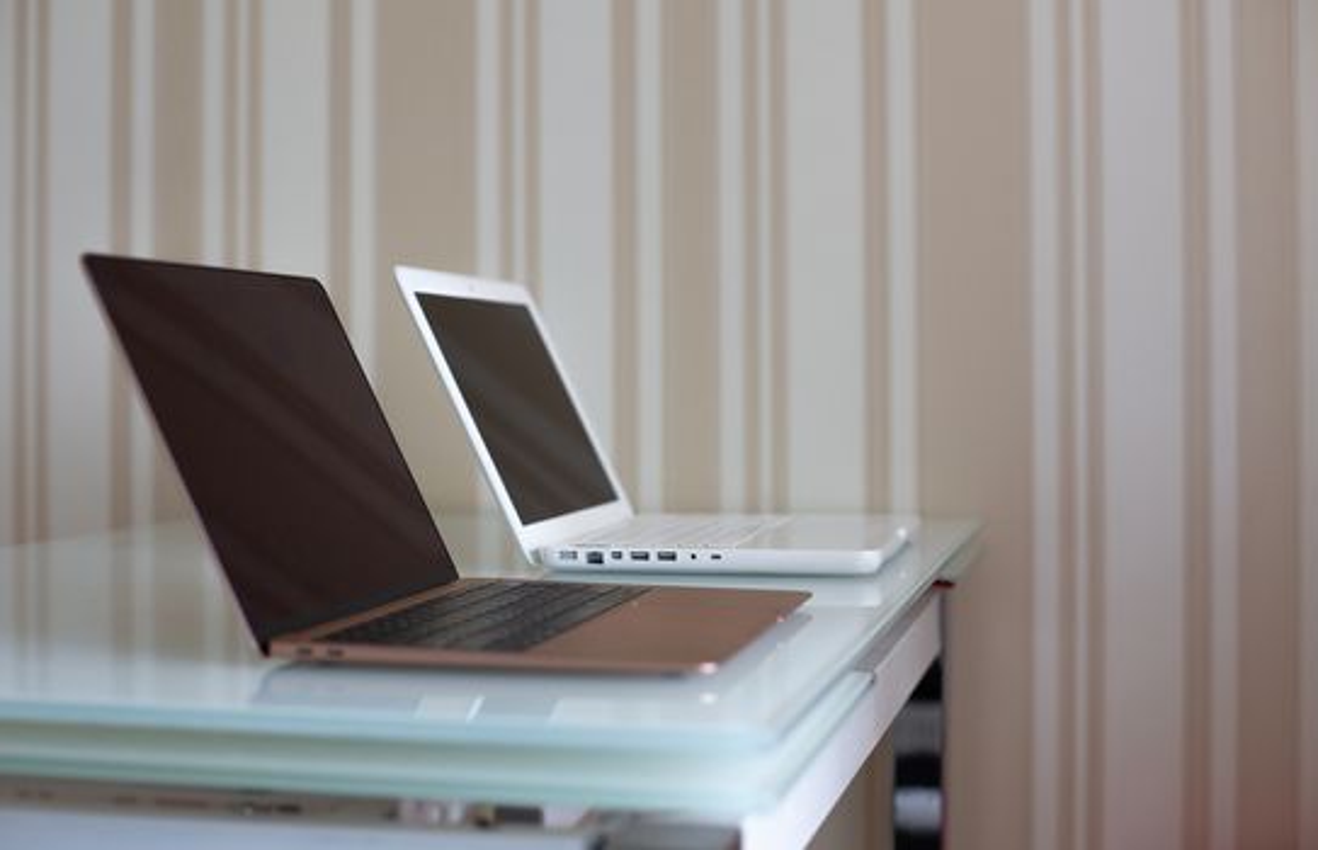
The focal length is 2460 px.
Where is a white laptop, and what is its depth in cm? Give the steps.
Location: (574, 462)
Endpoints: (399, 282), (875, 569)
Apparent size = √((875 − 399)² + (569 − 282)²) = 556 px
True size ≈ 35.9 cm
Distance = focal length × true size ÷ apparent size = 2460 × 35.9 ÷ 556 = 158.8 cm
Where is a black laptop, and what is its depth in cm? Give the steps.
Location: (360, 499)
Endpoints: (83, 261), (709, 669)
Apparent size = √((709 − 83)² + (669 − 261)²) = 747 px
True size ≈ 38.4 cm
Distance = focal length × true size ÷ apparent size = 2460 × 38.4 ÷ 747 = 126.5 cm
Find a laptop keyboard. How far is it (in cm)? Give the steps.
Location: (491, 615)
Endpoints: (324, 639), (644, 591)
Apparent size = √((644 − 324)² + (639 − 591)²) = 324 px
True size ≈ 16.6 cm
Distance = focal length × true size ÷ apparent size = 2460 × 16.6 ÷ 324 = 126.0 cm
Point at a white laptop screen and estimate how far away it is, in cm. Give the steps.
Location: (518, 406)
Endpoints: (455, 297), (578, 508)
Apparent size = √((578 − 455)² + (508 − 297)²) = 244 px
True size ≈ 16.1 cm
Distance = focal length × true size ÷ apparent size = 2460 × 16.1 ÷ 244 = 162.3 cm
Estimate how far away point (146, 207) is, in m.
1.977
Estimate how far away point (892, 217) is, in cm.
182.8
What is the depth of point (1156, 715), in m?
1.785
